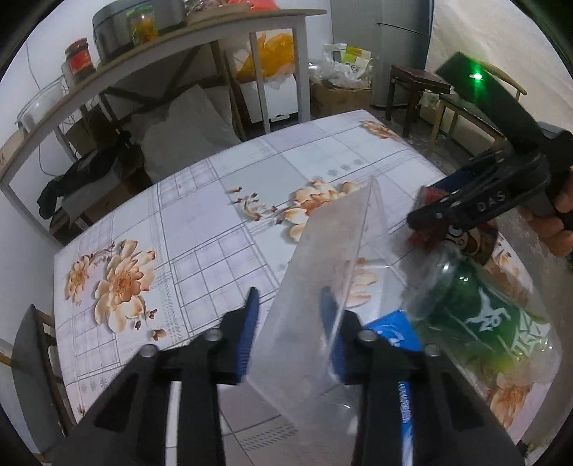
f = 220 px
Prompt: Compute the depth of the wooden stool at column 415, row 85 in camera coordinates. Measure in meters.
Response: ~0.866 m.

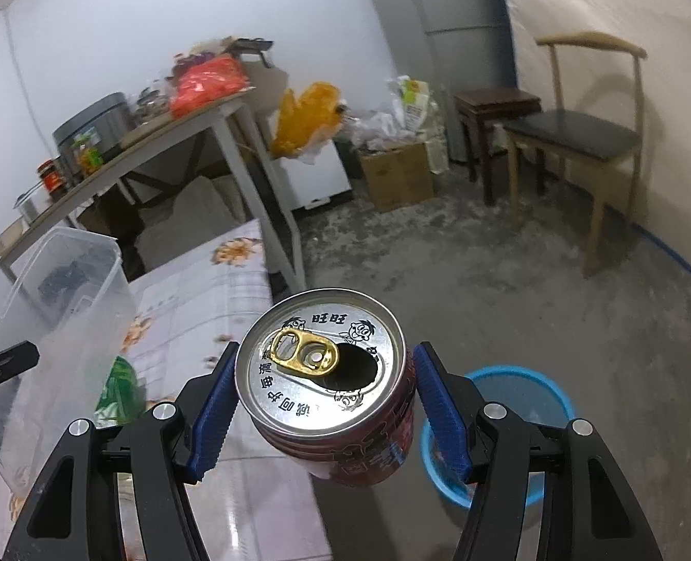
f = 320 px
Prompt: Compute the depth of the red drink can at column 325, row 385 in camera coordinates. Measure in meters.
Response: ~0.092 m.

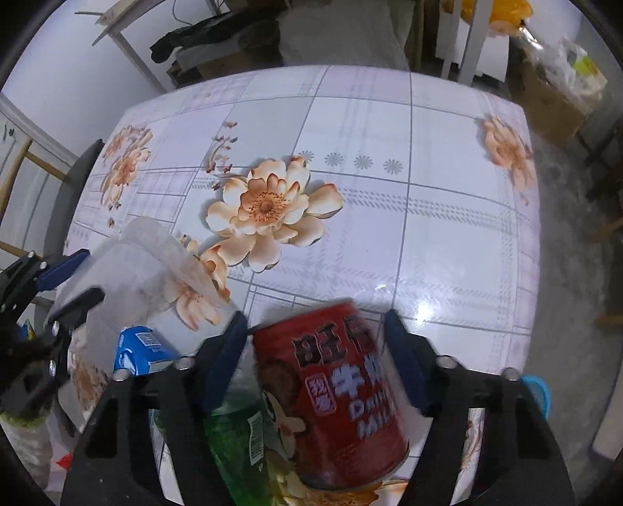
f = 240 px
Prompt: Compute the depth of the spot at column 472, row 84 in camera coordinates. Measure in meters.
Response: ~0.314 m.

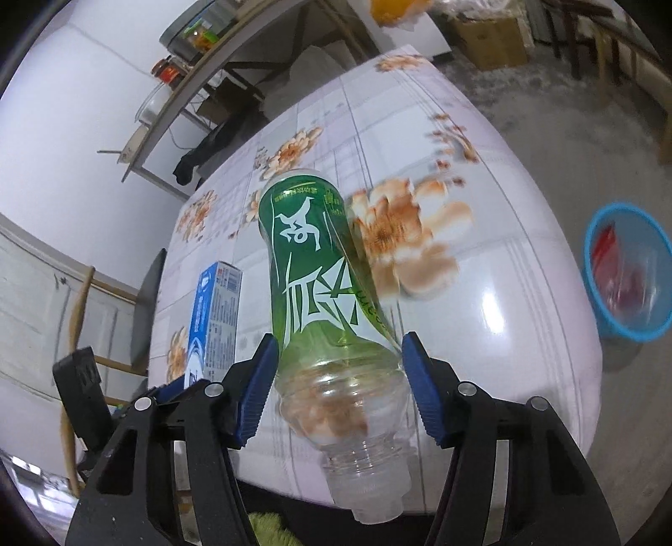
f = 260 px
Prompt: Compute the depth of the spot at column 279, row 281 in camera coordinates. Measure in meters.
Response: ~0.132 m.

